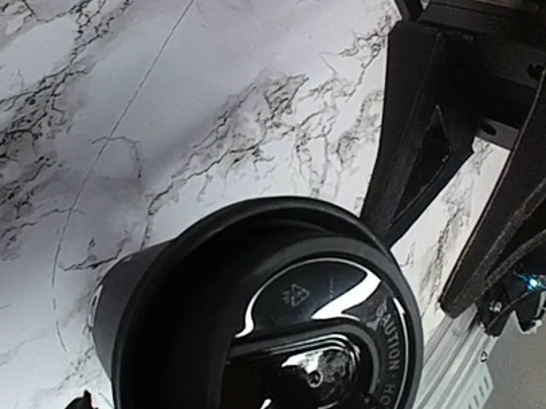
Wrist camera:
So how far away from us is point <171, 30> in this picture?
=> 228 millimeters.
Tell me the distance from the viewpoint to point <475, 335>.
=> 369 millimeters.
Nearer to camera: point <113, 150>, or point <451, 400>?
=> Point <113, 150>.
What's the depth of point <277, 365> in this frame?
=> 98 millimeters.
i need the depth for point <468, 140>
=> 170 millimeters.
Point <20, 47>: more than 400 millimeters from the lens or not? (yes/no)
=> No.
